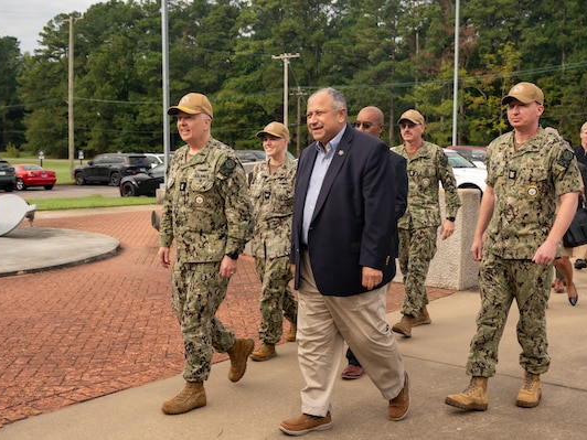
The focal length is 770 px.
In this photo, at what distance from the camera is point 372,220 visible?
421 cm

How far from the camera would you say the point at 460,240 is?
9.26 m

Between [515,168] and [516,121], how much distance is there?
29 cm

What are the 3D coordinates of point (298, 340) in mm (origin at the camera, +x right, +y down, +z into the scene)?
(30, 715, 4551)

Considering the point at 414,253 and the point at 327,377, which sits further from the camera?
the point at 414,253

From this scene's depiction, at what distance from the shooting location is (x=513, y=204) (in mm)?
4820

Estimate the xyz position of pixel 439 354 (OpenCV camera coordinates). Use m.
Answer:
(1.18, 1.09, 6.17)

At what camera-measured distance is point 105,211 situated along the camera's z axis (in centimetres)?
2186

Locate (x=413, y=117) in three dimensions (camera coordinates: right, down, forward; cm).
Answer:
(104, -89, 663)

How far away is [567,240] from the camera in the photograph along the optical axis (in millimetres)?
7664

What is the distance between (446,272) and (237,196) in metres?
5.05

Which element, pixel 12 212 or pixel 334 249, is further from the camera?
pixel 12 212

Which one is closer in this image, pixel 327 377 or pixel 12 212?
pixel 327 377

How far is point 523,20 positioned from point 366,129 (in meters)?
68.1

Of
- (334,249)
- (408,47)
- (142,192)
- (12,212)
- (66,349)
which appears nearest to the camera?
(334,249)

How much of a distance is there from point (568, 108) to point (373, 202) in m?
60.9

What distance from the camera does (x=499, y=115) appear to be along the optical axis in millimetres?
60784

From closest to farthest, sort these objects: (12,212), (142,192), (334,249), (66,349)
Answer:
(334,249), (66,349), (12,212), (142,192)

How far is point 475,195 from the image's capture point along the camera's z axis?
9451mm

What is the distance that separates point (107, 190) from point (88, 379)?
3186 cm

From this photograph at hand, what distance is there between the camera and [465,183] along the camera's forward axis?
72.2 ft

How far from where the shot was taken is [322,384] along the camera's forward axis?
442 centimetres

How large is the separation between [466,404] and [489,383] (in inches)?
30.0
